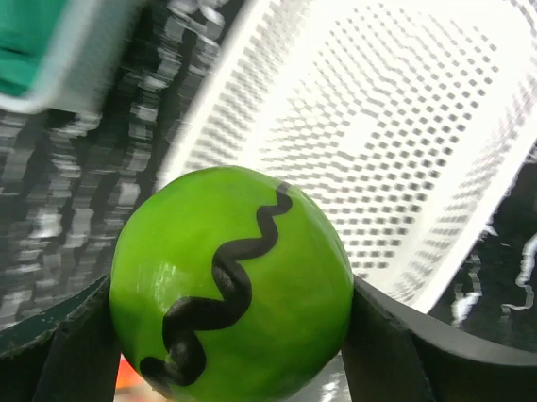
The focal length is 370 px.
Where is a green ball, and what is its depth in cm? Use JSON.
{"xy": [231, 274], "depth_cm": 9.6}
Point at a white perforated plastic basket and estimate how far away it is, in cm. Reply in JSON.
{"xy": [389, 108], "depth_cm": 35.8}
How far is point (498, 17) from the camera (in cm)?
33.2
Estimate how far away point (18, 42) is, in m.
0.400
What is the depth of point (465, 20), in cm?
34.2
